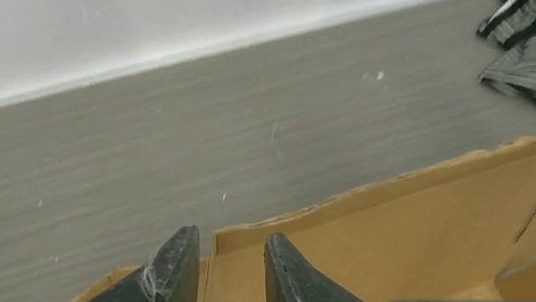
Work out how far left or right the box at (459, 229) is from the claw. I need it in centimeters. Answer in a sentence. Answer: Measured left/right from the fingertips, the box at (459, 229) sits 16.9 cm to the right.
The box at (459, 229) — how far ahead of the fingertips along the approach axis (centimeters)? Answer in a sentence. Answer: The approach-axis offset between the TCP and the box at (459, 229) is 10.1 cm.
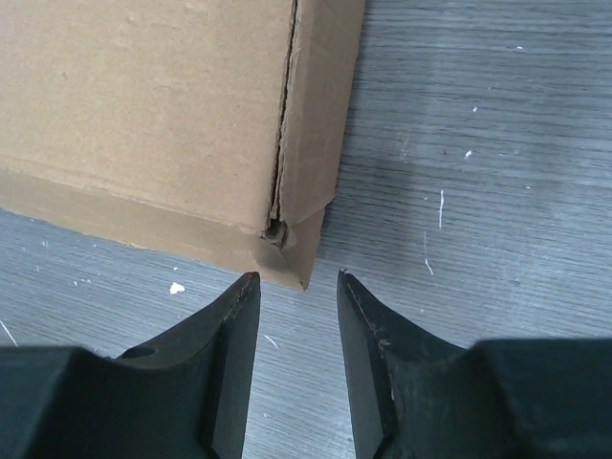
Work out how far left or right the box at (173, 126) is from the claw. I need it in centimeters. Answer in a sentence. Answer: Measured left/right from the fingertips, the box at (173, 126) sits 4.0 cm to the left.
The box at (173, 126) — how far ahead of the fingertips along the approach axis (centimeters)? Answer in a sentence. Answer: The approach-axis offset between the TCP and the box at (173, 126) is 2.3 cm.
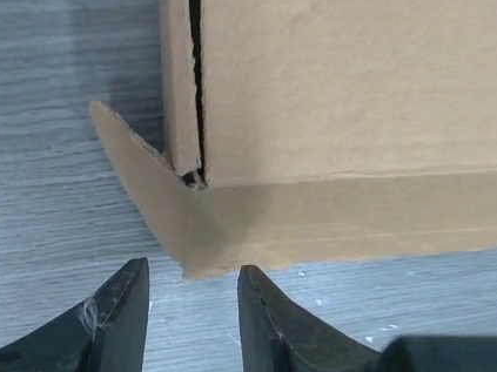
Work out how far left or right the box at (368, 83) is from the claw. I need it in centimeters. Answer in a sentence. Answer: Measured left/right from the fingertips, the box at (368, 83) sits 4.9 cm to the right.
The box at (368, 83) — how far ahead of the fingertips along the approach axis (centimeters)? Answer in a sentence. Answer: The approach-axis offset between the TCP and the box at (368, 83) is 2.4 cm.
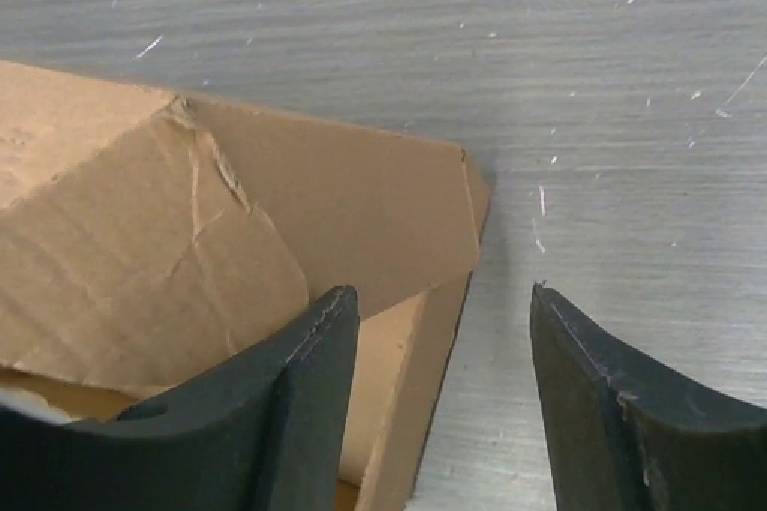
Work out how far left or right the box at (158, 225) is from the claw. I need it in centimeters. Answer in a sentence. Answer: Measured left/right from the fingertips, the box at (158, 225) sits 5.5 cm to the left.
